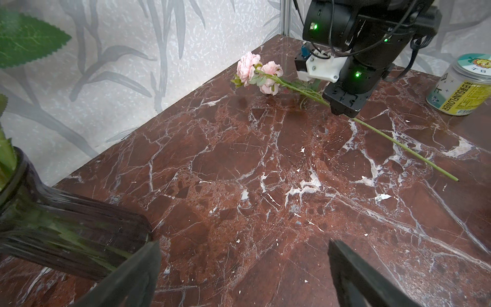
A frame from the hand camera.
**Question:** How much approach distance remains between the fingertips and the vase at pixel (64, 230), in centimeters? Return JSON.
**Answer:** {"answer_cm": 7.7}

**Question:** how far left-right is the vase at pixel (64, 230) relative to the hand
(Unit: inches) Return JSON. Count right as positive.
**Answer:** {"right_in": -8.3}

